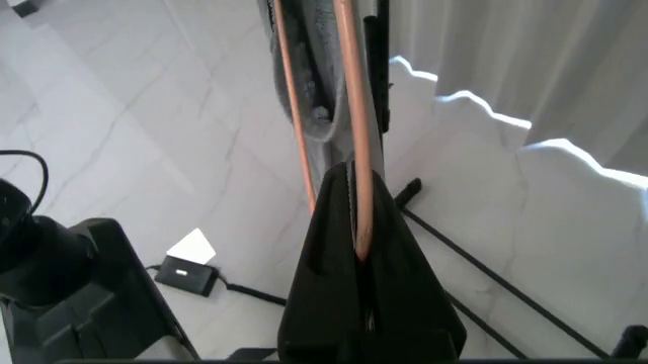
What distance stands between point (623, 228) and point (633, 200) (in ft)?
0.379

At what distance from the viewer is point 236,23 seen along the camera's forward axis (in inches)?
82.42

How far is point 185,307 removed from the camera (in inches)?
43.00

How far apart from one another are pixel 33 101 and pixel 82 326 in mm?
2197

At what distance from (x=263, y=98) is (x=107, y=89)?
98.1 cm

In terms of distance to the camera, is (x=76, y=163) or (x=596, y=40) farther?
(x=76, y=163)

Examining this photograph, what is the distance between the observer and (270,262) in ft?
3.767

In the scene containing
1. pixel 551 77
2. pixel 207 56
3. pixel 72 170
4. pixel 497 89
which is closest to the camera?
pixel 551 77

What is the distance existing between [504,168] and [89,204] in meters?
1.693

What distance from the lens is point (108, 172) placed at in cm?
149.3

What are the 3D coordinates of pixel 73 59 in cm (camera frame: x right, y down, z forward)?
(-163.3, -80.7, 213.1)

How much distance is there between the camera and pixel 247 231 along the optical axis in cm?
123.0

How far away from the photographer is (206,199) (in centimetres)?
133.8

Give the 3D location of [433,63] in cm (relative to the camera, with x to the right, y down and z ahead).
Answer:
(49.0, -51.5, 141.4)

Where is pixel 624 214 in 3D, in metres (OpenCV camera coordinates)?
(0.971, 0.108, 1.031)

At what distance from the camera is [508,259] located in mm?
1021

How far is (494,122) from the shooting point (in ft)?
4.305

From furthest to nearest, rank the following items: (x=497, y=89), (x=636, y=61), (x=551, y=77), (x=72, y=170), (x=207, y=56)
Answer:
1. (x=207, y=56)
2. (x=72, y=170)
3. (x=497, y=89)
4. (x=551, y=77)
5. (x=636, y=61)

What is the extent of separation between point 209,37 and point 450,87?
4.935 ft

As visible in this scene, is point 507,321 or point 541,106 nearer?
point 507,321

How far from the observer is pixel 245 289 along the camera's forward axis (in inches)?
43.47

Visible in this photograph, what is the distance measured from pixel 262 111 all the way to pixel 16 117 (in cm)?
146.5

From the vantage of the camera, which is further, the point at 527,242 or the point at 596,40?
the point at 527,242
